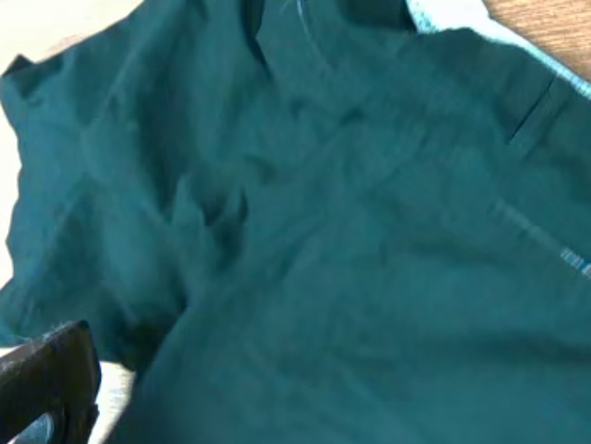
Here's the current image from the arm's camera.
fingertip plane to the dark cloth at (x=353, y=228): 22.3 cm.
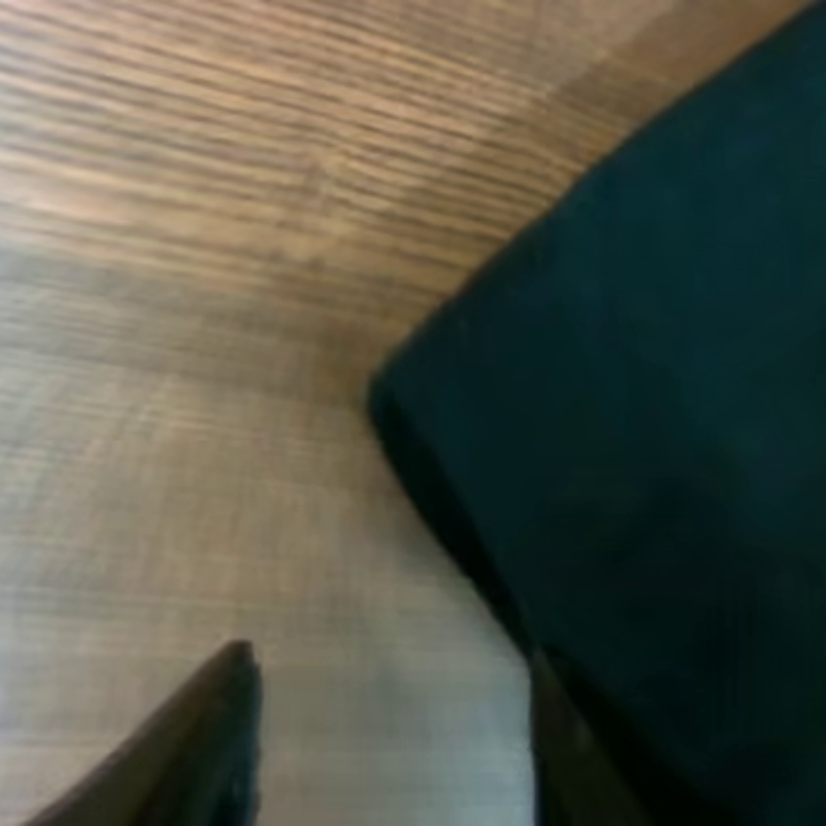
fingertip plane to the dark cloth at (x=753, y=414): 6.5 cm.
